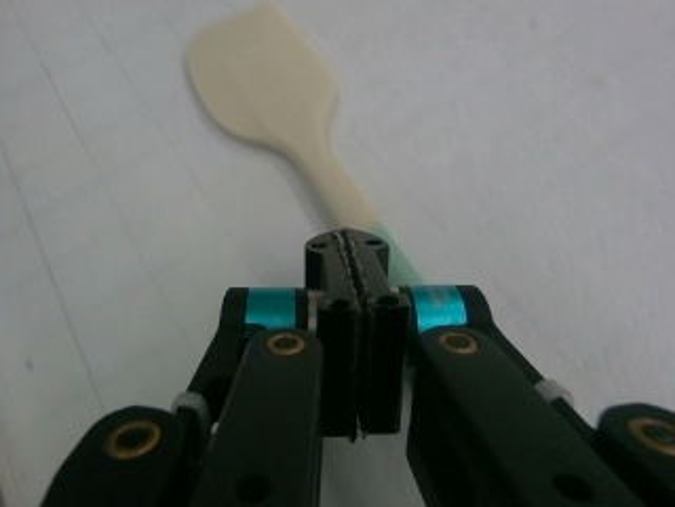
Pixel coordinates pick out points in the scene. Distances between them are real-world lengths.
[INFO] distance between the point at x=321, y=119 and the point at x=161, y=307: 7.5 centimeters
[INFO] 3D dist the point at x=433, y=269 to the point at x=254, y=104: 7.9 centimeters
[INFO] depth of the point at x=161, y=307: 11.6 centimeters
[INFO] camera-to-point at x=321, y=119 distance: 14.4 centimeters
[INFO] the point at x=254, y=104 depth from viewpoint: 14.8 centimeters
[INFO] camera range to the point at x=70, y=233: 12.7 centimeters
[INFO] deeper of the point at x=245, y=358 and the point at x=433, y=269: the point at x=433, y=269
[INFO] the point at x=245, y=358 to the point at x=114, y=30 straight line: 16.1 centimeters
